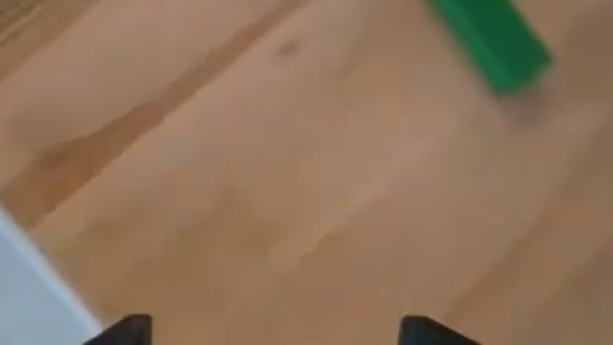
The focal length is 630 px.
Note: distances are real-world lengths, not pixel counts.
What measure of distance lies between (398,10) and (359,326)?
0.15m

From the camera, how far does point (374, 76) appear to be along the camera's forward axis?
304mm

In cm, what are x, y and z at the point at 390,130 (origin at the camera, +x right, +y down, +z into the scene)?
(3.8, -1.9, 30.2)

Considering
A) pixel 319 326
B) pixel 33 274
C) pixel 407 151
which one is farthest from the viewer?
pixel 407 151

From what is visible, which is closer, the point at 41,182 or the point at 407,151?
the point at 41,182

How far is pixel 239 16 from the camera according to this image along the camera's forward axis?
292 mm

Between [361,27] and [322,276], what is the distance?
0.12 m

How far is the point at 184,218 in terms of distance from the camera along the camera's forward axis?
27.5 centimetres

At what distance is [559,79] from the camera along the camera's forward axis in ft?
1.07

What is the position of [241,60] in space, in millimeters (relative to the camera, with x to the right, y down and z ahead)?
(-30, -50, 290)

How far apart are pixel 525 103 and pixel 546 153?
0.086ft

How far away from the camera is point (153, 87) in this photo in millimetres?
279

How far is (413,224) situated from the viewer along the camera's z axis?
299 millimetres

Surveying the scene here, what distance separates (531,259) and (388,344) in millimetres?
81

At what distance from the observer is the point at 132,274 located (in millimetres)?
266

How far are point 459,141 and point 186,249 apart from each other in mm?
139

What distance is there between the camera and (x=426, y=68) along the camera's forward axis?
31.0 cm

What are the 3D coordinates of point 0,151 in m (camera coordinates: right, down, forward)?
(-0.133, -0.010, 0.260)

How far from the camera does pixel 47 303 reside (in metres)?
0.25

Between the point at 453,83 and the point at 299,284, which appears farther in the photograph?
the point at 453,83

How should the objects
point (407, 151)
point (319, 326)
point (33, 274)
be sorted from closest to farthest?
point (33, 274), point (319, 326), point (407, 151)

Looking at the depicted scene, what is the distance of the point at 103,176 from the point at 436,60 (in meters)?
0.17
